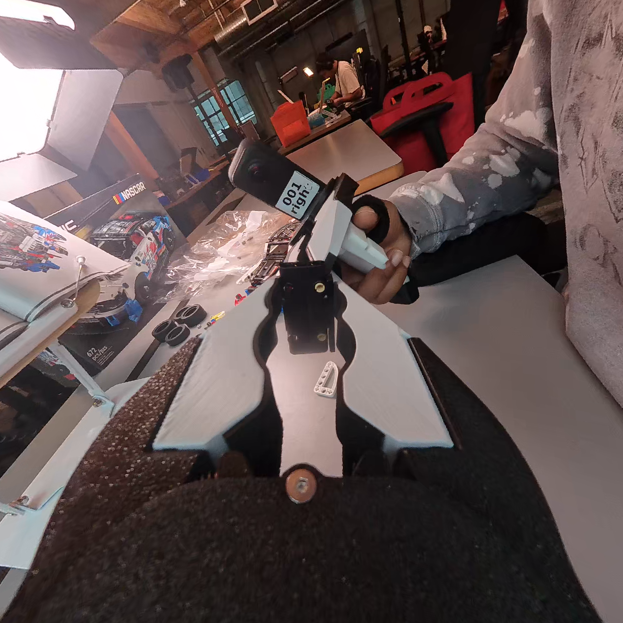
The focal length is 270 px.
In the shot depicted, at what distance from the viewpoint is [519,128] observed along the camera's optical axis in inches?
10.30

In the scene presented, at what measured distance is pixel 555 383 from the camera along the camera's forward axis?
199mm

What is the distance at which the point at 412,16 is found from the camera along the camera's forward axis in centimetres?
435.5

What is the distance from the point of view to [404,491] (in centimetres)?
5.1

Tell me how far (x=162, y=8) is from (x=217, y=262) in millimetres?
6984

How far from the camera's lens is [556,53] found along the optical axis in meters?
0.20

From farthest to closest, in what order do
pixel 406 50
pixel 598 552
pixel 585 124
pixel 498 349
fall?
pixel 406 50 → pixel 498 349 → pixel 585 124 → pixel 598 552

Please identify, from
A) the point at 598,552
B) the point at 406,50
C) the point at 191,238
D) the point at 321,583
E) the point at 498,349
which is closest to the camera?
the point at 321,583

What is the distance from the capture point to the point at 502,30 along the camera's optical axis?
2732mm

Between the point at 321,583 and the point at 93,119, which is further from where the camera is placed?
the point at 93,119

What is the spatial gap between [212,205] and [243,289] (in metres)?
3.86

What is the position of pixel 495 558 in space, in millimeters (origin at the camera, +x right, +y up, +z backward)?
(29, -39, -43)

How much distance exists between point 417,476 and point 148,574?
0.05m

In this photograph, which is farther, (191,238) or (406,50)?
(406,50)

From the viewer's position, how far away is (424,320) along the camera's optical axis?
0.30 meters

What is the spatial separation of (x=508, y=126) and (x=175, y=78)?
5902mm

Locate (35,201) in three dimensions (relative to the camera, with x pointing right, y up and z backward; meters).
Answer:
(-0.502, 0.201, -0.499)

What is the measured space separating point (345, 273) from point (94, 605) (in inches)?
8.45

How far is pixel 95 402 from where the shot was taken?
406mm

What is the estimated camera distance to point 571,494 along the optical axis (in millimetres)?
155

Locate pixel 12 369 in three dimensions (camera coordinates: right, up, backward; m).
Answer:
(-0.304, -0.059, -0.279)

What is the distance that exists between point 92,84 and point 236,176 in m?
0.49

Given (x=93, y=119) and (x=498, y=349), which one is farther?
(x=93, y=119)
